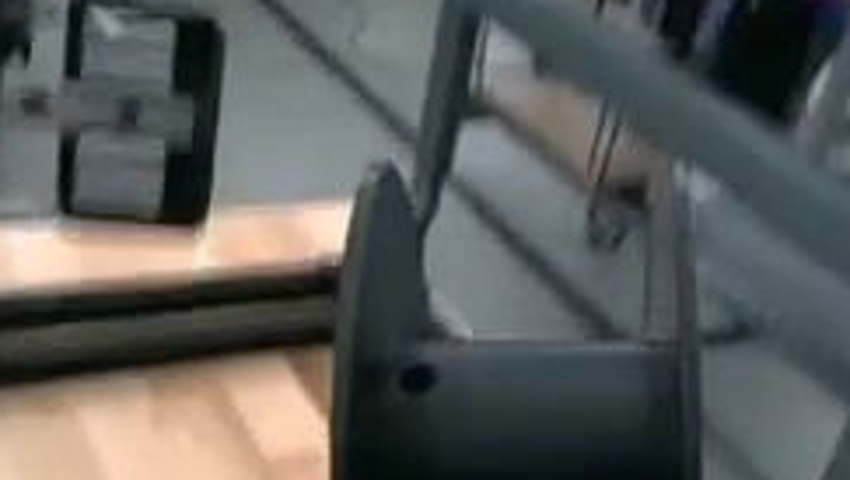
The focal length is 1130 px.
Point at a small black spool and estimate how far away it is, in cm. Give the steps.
Location: (519, 443)
Endpoints: (334, 464), (697, 464)
Span in the image = 697 - 334 = 363 px
Actual span ≈ 4.2 cm
Depth = focal length × actual span / span in the image = 1130 × 4.2 / 363 = 13.1 cm
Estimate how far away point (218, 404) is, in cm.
68.2
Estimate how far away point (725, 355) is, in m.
2.50
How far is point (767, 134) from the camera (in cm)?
156.4
